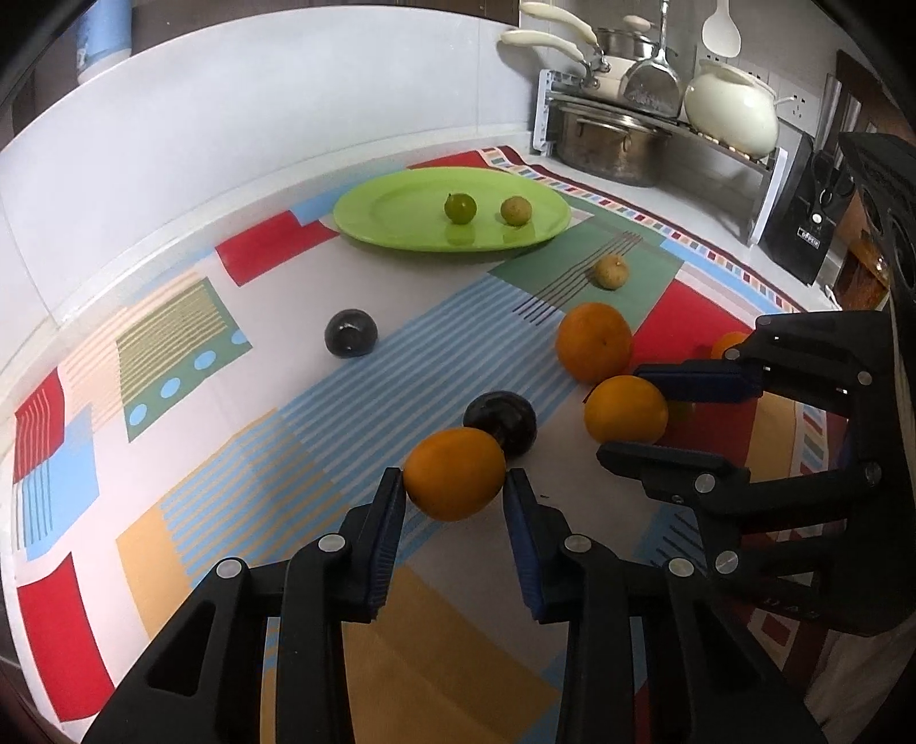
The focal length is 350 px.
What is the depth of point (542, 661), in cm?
9.5
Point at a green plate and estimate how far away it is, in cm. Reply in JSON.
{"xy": [395, 210], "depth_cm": 30.4}
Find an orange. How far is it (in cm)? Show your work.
Location: (456, 471)
Opposite edges: (409, 496), (501, 450)
Span in pixels = sqrt((501 - 409)**2 + (496 - 450)**2) = 103 px
True span ~ 3.4 cm
Depth = focal length * true span / span in pixels = 350 * 3.4 / 103 = 11.6 cm
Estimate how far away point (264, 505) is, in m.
0.132
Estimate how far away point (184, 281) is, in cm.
23.8
